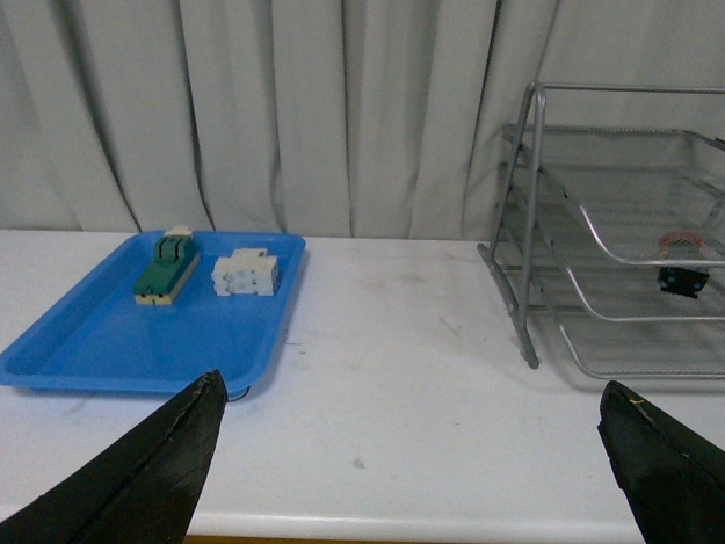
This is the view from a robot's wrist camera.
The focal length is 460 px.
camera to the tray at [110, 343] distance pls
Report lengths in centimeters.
It's roughly 52.3 centimeters from the lens.

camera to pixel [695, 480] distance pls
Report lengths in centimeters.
It's roughly 7.3 centimeters from the lens.

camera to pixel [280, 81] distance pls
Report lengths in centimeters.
It's roughly 61.5 centimeters from the lens.

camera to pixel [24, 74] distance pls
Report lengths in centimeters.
It's roughly 62.3 centimeters from the lens.

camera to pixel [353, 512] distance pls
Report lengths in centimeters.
It's roughly 34.9 centimeters from the lens.

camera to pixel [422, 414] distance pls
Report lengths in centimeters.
It's roughly 43.4 centimeters from the lens.

